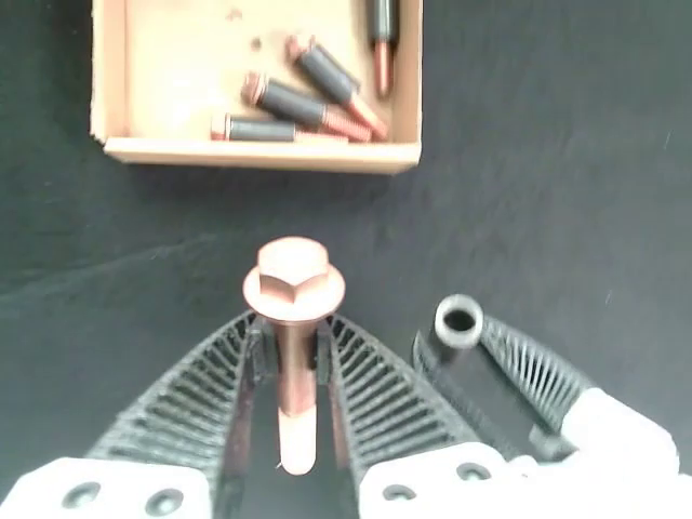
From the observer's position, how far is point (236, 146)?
23.1 centimetres

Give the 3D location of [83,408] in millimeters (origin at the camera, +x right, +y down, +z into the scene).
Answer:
(-123, 76, 242)

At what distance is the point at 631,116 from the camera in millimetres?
319

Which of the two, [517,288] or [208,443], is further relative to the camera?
[517,288]

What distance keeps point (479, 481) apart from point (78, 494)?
0.192ft

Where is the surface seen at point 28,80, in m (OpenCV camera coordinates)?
(-0.151, -0.084, 0.242)

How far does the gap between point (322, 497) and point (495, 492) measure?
0.729 feet

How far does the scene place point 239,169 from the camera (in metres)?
0.26

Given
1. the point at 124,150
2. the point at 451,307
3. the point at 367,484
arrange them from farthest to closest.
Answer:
the point at 451,307 → the point at 124,150 → the point at 367,484

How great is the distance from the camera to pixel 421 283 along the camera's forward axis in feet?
0.93

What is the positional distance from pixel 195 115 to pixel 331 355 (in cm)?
18.7

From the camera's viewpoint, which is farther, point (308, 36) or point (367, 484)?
point (308, 36)

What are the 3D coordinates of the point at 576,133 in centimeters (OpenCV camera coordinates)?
(15.1, -7.4, 30.9)

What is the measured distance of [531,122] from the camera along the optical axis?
0.30 m

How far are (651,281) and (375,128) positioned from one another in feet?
0.69

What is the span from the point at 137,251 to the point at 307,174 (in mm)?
97

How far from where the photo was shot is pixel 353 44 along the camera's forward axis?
10.83 inches

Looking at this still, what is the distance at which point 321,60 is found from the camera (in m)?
0.26

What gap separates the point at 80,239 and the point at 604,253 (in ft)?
1.00

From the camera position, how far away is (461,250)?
290 millimetres

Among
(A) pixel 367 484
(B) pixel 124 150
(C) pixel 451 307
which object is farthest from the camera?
(C) pixel 451 307

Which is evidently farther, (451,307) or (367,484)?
(451,307)

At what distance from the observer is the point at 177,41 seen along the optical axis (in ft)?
0.84
